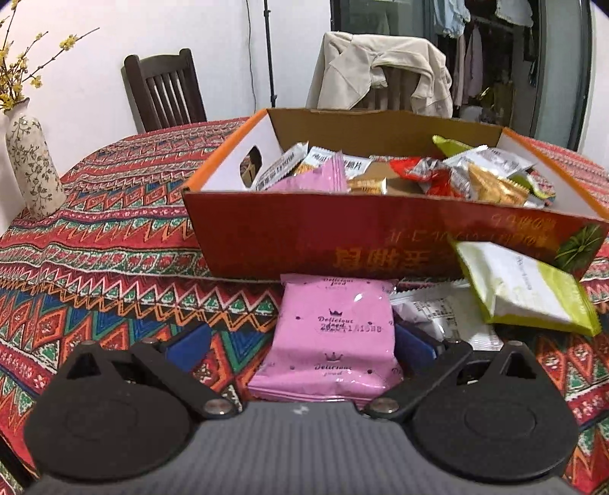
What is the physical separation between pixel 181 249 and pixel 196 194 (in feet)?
0.29

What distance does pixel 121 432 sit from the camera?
0.136 ft

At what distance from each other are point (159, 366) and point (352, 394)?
3.38 inches

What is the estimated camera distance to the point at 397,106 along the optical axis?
99.7 cm

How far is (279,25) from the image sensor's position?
1.28 m

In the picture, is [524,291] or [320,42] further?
[320,42]

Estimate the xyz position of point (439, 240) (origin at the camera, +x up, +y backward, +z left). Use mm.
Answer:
(8, -152, -80)

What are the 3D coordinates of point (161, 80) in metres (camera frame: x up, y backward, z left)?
(0.559, -0.714, 0.454)

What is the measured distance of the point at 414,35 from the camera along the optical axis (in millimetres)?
1387

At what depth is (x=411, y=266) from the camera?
169 millimetres

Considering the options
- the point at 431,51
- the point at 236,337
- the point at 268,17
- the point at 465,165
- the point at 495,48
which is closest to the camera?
the point at 236,337

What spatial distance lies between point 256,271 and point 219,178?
2.79 inches

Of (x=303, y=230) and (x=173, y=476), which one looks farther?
(x=303, y=230)

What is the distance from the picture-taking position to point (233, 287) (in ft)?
0.62

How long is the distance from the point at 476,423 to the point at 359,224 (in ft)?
0.39

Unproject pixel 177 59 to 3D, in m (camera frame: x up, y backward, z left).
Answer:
(0.700, -0.778, 0.451)

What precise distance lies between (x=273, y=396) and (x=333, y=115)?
0.31m

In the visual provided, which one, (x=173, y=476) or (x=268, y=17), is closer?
(x=173, y=476)

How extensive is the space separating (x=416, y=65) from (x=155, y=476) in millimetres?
1200

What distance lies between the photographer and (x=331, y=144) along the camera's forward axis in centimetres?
34.2

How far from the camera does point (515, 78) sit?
7.671 ft

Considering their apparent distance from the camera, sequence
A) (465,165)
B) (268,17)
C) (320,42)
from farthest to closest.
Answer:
(320,42), (268,17), (465,165)

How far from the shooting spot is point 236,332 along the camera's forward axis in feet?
0.53
